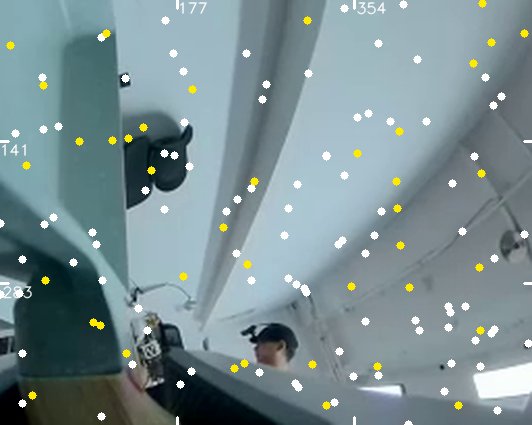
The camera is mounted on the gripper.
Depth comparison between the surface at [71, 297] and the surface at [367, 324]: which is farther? The surface at [367, 324].
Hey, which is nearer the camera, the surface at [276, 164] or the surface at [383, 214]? The surface at [276, 164].
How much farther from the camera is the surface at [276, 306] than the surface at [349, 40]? Roughly 3.76 m.
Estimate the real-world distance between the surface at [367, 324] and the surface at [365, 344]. Roughly 0.29 m.
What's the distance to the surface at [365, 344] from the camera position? Roughly 3.81 m.
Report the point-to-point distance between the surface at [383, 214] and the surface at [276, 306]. Roughly 2.44 m.
